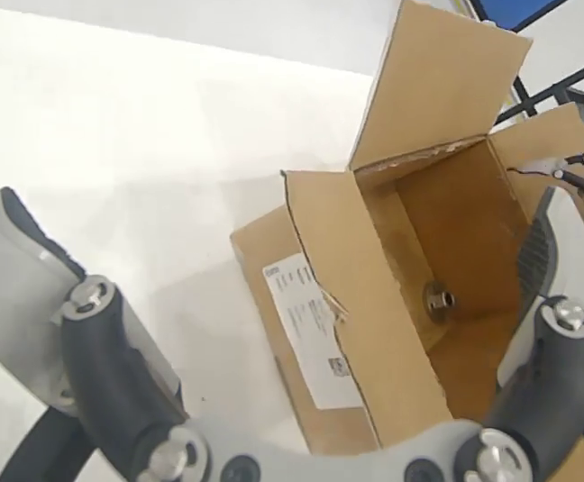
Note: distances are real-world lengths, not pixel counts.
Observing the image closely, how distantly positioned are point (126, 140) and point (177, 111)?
0.07m

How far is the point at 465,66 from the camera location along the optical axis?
34.4 centimetres

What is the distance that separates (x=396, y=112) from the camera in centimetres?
31.2

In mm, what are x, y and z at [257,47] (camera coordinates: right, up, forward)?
(-131, 700, 1501)

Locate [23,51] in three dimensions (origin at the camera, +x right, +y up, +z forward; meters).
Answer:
(-0.220, 0.153, 0.345)

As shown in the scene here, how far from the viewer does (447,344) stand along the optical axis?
1.834 ft

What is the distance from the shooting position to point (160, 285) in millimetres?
367

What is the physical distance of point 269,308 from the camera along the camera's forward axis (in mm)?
392

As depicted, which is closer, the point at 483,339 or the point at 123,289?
the point at 123,289

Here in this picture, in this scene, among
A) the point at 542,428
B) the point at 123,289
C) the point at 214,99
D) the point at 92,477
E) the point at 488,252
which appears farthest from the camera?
the point at 488,252

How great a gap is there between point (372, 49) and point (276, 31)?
2.115ft

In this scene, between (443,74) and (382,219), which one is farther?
(382,219)

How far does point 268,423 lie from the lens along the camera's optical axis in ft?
1.28

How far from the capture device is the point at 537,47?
9.039 feet

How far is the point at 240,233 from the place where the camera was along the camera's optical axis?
395mm

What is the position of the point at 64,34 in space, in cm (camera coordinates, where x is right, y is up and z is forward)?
(-20.2, 18.1, 37.1)

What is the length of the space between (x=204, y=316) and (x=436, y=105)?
267mm

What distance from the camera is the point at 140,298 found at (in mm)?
353

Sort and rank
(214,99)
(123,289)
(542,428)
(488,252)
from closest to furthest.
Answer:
(542,428)
(123,289)
(214,99)
(488,252)

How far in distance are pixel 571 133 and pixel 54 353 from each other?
21.50 inches

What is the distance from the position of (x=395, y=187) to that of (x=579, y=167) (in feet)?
0.84

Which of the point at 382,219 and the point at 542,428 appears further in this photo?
the point at 382,219
